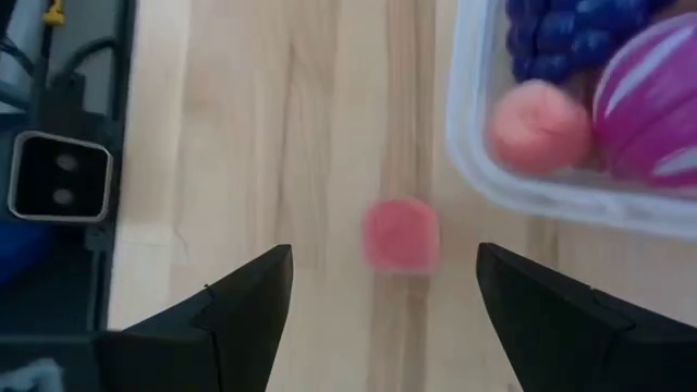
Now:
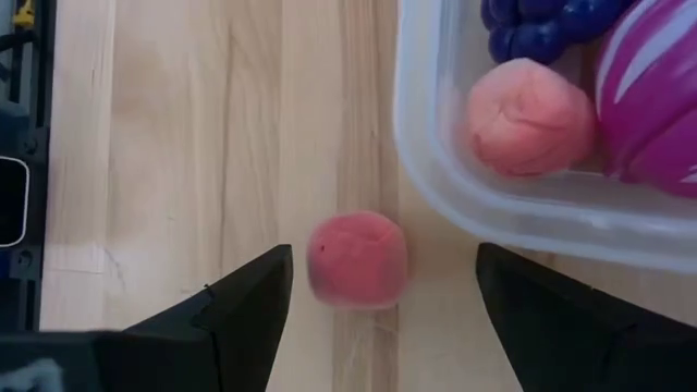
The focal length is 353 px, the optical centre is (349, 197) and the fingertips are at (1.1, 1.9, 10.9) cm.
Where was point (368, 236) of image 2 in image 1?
[406, 219]
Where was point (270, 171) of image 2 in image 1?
[323, 163]
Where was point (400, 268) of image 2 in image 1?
[434, 243]
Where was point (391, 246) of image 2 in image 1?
[424, 227]
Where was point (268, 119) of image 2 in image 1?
[322, 117]
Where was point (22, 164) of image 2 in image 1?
[104, 152]
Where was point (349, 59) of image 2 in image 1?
[393, 69]
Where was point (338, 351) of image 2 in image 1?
[377, 311]
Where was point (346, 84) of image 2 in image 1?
[391, 90]
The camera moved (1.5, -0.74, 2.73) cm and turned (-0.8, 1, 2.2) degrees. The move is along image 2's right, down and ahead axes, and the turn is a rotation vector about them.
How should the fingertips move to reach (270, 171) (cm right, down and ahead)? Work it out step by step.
Match in image 1: (323, 163)
Lens distortion: small
With the camera's turn undone = (323, 163) rotated by (0.8, -1, -2.2) degrees = (315, 159)
Shift in x = 315 − 270 = 45 px
Pixels from centre = 315 − 349 = -34 px
Depth = (focal length × move right − pixels from centre × move ahead) / shift = (353 × 1.5 − (-34) × 2.73) / 45 = (529.5 − (-92.82)) / 45 = 622.32 / 45 = 13.8 cm
Right of the camera = (x − centre x) × depth / focal length = (270 − 349) × 13.8 / 353 = -3.1 cm
Down from the camera = (y − centre y) × depth / focal length = (171 − 197) × 13.8 / 353 = -1.0 cm
From the fingertips = (right, down, depth) − fingertips = (-3.1, -1.0, 13.8) − (1.1, 1.9, 10.9) = (-4.2, -2.9, 2.9) cm
If I closed now, would that point be between the fingertips? no
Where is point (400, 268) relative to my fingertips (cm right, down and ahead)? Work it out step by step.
Match in image 1: (434, 243)
Lens distortion: small
With the camera's turn undone = (434, 243) rotated by (0.8, -1, -2.2) degrees = (429, 235)
Shift in y = 235 − 268 = -33 px
Pixels from centre = 235 − 197 = 38 px
Depth = (focal length × move down − pixels from centre × move ahead) / shift = (353 × (-0.74) − 38 × 2.73) / (-33) = (-261.22 − 103.74) / (-33) = -364.96 / (-33) = 11.1 cm
Right of the camera = (x − centre x) × depth / focal length = (400 − 349) × 11.1 / 353 = 1.6 cm
Down from the camera = (y − centre y) × depth / focal length = (268 − 197) × 11.1 / 353 = 2.2 cm
From the fingertips = (right, down, depth) − fingertips = (1.6, 2.2, 11.1) − (1.1, 1.9, 10.9) = (0.5, 0.3, 0.2) cm
If I closed now, would that point be between the fingertips? yes
